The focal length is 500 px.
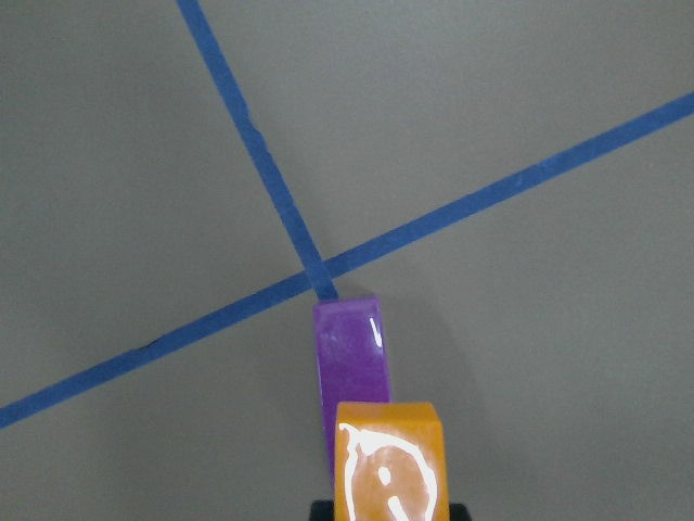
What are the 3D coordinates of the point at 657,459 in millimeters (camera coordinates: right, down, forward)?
(153, 99, 246)

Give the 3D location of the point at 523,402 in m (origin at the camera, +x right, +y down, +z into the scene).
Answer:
(0.087, 0.071, 0.250)

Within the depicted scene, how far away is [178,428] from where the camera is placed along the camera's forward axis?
25.9 centimetres

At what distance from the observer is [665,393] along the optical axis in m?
0.25

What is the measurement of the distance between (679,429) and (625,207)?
11.2 centimetres

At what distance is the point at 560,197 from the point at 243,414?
0.633 feet

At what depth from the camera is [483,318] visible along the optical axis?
0.25 metres

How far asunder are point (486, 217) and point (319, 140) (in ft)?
0.30

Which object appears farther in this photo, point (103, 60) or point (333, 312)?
point (103, 60)

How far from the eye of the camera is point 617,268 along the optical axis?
246 mm

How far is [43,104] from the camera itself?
0.26 meters

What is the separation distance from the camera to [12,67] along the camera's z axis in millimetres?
260

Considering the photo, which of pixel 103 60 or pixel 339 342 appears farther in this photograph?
pixel 103 60

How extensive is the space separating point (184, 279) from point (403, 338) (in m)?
0.12

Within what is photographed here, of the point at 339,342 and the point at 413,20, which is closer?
the point at 339,342

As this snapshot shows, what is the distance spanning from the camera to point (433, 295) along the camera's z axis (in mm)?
251

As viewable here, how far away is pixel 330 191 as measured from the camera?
253 mm
